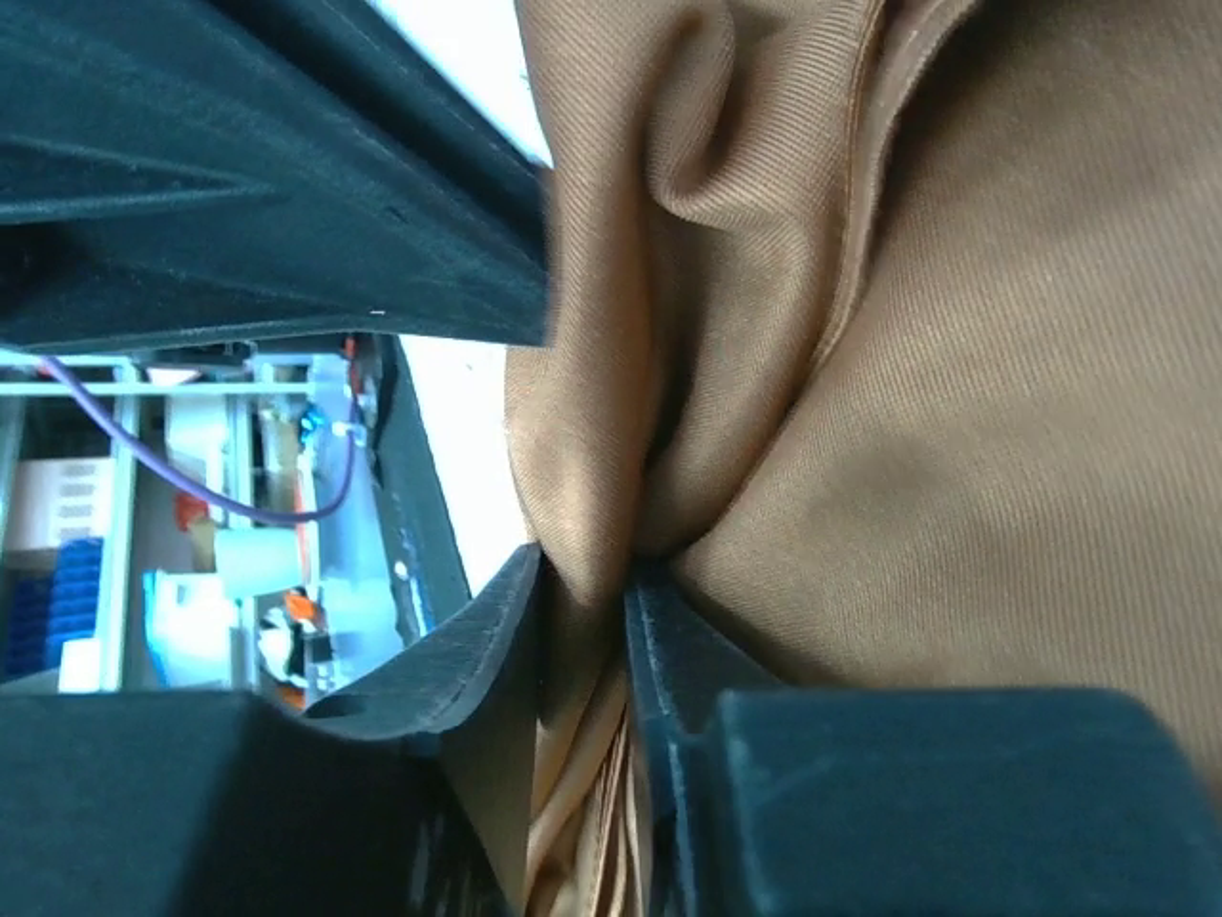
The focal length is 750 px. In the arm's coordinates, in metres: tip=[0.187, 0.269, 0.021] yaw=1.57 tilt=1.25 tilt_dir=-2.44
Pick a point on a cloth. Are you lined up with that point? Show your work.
Cloth: at (881, 367)
Spot straight below the gripper: (617, 558)
Error right in the picture ≈ 0.069 m
Error up in the picture ≈ 0.033 m
Picture right, in the arm's axes = (cos(yaw), sin(yaw)) = (cos(1.57), sin(1.57)) = (0.001, 1.000)
Picture up, in the arm's axes = (-sin(yaw), cos(yaw)) = (-1.000, 0.001)
Move = error right × picture right + error up × picture up = 0.069 × (0.001, 1.000) + 0.033 × (-1.000, 0.001) = (-0.033, 0.069) m
New position = tip + move = (0.187, 0.269) + (-0.033, 0.069) = (0.154, 0.338) m
Distance to move = √((-0.033)² + 0.069²) = 0.076 m
Lined up (within 0.02 m)? 0.076 ≥ 0.02, so no
